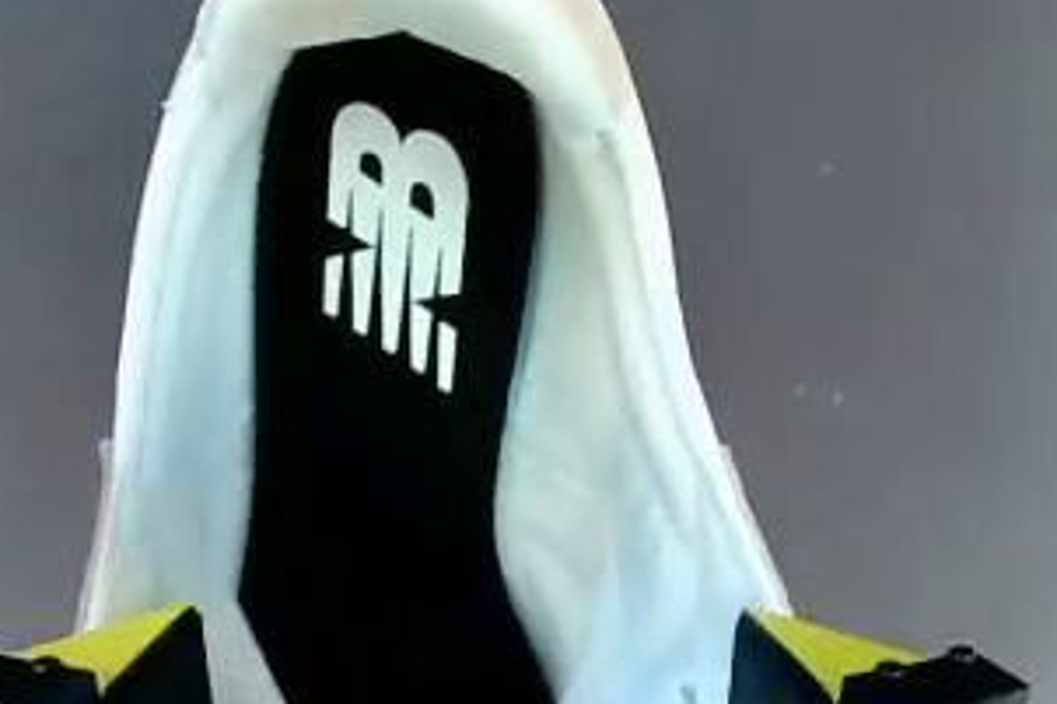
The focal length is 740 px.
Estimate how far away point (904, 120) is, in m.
0.194
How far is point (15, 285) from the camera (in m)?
0.188
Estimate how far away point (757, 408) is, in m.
0.208
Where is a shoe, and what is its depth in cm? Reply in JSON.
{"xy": [547, 187], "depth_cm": 14.2}
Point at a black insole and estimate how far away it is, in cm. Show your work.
Location: (397, 394)
Endpoints: (254, 432), (502, 427)
Apparent span = √((502 − 254)² + (432 − 427)²) = 248 px
Real span ≈ 5.6 cm
Depth = focal length × real span / apparent span = 740 × 5.6 / 248 = 16.7 cm
